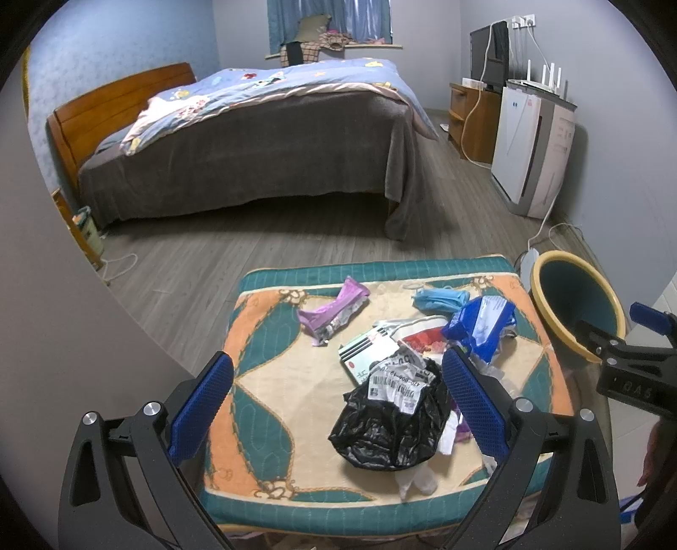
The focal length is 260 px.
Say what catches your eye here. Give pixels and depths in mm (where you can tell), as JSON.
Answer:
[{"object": "white air purifier", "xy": [533, 148], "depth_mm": 737}, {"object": "bed", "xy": [254, 148], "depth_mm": 787}, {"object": "patterned cushion", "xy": [262, 402], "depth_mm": 304}, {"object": "wall", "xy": [64, 317]}, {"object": "purple wrapper", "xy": [334, 311], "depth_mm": 369}, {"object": "blue foil bag", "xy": [482, 324], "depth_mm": 290}]

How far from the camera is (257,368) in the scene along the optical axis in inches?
13.38

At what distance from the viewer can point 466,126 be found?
1261 millimetres

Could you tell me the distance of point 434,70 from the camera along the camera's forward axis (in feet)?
7.08

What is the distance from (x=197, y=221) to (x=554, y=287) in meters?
1.36

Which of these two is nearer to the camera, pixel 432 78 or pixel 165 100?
pixel 165 100

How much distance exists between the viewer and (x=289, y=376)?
332 mm

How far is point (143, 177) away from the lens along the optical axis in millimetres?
911

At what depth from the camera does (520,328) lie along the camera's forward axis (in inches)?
13.22

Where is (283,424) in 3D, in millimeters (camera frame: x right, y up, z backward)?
(-68, -180, -282)

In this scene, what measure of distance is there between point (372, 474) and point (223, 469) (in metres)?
0.18

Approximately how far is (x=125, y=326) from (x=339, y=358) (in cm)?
28.9

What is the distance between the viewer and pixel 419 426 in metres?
0.21

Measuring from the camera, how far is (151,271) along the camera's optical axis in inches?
34.37

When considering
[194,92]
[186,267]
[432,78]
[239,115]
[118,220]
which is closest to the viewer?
[239,115]

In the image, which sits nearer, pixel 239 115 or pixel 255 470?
pixel 255 470

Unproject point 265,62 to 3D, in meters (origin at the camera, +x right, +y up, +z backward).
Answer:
(-0.908, 2.671, -2.279)

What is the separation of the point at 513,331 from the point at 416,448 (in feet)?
0.76
